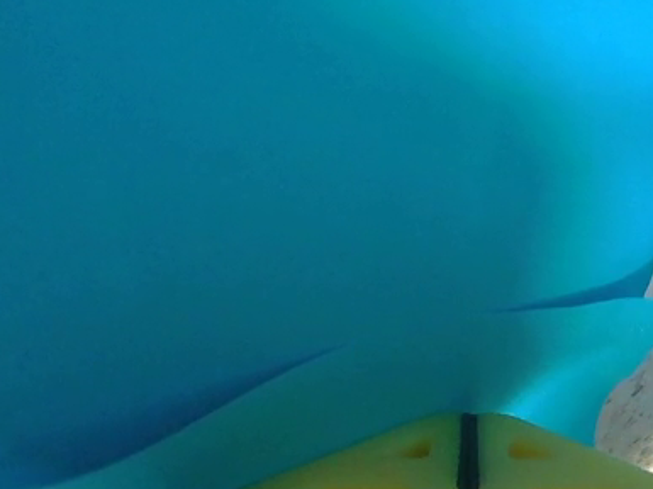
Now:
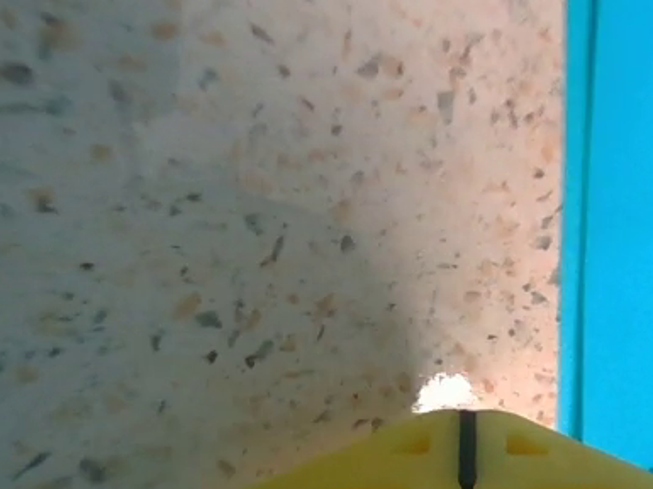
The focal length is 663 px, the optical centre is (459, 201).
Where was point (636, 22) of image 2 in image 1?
out of view
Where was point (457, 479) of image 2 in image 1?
on the gripper
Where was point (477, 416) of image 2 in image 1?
on the gripper
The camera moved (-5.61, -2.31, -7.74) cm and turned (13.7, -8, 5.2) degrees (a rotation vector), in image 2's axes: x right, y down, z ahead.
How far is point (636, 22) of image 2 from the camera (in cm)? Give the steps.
Match in image 1: out of view, so can't triangulate
Estimated depth ~ 10.3 cm
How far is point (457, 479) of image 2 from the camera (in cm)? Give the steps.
Match in image 1: it moves with the camera, so can't triangulate
Estimated depth ~ 7.0 cm
